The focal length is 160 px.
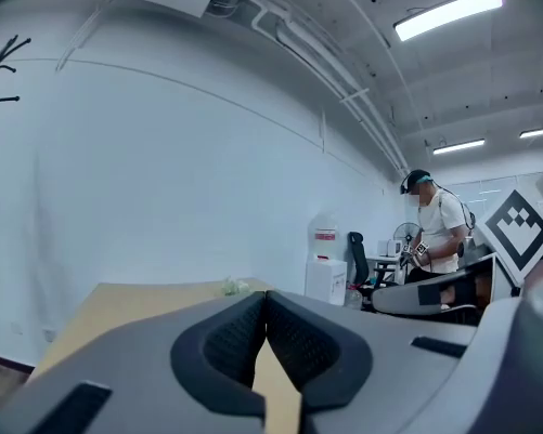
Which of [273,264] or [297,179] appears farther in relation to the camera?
[297,179]

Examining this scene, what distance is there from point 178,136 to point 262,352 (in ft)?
4.27

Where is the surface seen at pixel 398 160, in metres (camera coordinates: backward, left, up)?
(-3.818, -3.559, 1.562)

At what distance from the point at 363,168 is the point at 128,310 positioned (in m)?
3.87

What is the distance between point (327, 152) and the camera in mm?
2195

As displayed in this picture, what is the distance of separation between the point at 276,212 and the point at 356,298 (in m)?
1.63

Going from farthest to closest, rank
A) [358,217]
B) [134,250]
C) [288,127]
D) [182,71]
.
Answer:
[358,217] → [288,127] → [182,71] → [134,250]

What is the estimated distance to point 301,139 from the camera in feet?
6.04

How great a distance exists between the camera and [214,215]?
45.36 inches

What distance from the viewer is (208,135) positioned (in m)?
1.13

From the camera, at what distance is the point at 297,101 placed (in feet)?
6.10

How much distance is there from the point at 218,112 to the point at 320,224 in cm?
146.8

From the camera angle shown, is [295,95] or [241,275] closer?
[241,275]

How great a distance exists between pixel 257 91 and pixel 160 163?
1.25 m

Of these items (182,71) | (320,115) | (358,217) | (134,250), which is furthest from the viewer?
(358,217)

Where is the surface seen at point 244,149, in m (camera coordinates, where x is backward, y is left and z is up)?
(-1.335, 0.231, 0.580)

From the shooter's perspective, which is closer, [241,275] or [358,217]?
[241,275]

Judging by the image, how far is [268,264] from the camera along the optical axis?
1.44m

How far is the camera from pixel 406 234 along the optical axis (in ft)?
13.80

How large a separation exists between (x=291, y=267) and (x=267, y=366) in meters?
1.28

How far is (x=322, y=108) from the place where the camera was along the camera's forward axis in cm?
224.5

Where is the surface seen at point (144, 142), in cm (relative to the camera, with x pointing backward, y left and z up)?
(-84.8, 82.6, 48.9)

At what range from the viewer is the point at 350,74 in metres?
1.52
